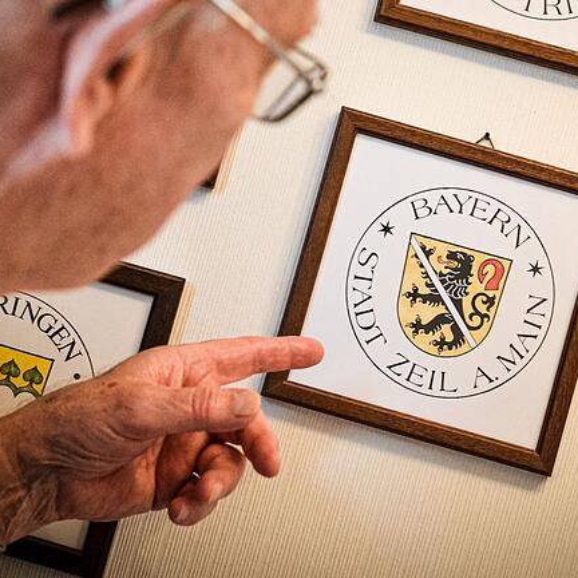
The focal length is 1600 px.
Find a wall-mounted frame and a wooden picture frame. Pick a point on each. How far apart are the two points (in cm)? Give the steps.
Wall-mounted frame: pixel (475, 299), depth ≈ 108.8 cm
Wooden picture frame: pixel (575, 325), depth ≈ 108.3 cm
Gap in the image plane ≈ 7.0 cm
Depth gap = 108.8 − 108.3 = 0.5 cm
Straight-line distance = √(gap in the image plane² + depth gap²) = √(7.0² + 0.5²) = 7.0 cm
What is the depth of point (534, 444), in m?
1.082
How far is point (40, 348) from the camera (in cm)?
108.4
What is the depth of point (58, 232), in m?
0.699
